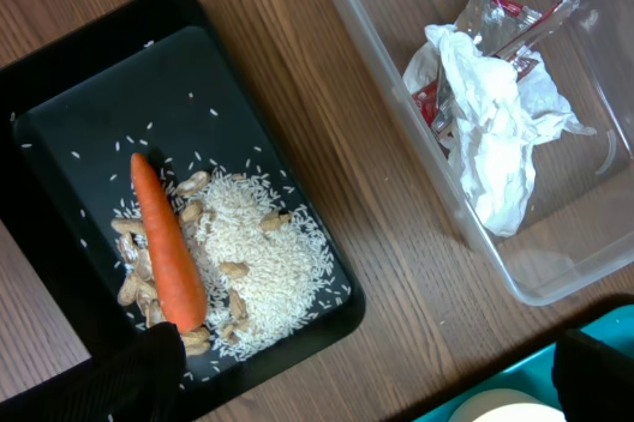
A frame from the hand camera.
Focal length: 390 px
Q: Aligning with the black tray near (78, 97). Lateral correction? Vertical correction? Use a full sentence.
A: Move 22 cm left and 2 cm up to align with the black tray.
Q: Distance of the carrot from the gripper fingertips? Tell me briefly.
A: Around 23 cm to the carrot.
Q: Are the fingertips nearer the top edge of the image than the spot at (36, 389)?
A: Yes.
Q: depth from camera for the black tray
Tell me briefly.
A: 29 cm from the camera.
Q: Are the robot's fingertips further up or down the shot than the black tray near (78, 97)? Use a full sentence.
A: In the shot, the robot's fingertips appear further down.
